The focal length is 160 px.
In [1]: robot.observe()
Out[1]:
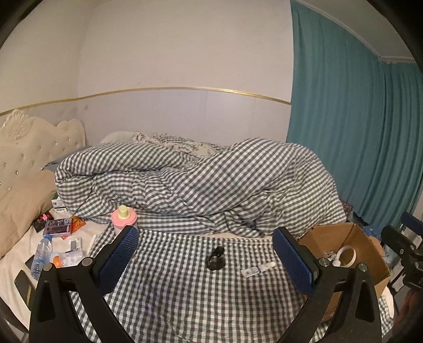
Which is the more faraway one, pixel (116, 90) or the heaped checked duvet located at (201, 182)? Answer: Pixel (116, 90)
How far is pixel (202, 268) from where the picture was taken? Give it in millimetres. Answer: 434mm
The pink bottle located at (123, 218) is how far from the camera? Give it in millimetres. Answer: 427mm
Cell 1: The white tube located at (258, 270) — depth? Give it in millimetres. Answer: 426mm
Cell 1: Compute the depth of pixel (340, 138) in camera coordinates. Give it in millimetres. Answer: 1377mm
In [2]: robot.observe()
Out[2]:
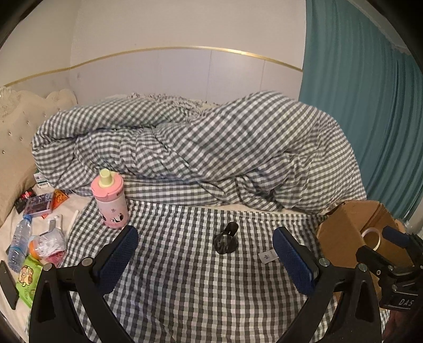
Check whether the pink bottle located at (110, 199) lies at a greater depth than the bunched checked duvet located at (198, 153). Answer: No
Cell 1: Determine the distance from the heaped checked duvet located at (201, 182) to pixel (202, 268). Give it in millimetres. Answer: 271mm
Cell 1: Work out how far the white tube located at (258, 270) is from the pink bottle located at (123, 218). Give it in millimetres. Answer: 441mm
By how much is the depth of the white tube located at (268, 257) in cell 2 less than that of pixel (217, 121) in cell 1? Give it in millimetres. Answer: 956mm
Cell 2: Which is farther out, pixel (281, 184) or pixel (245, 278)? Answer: Pixel (281, 184)
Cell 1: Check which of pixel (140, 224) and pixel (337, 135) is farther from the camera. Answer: Pixel (337, 135)
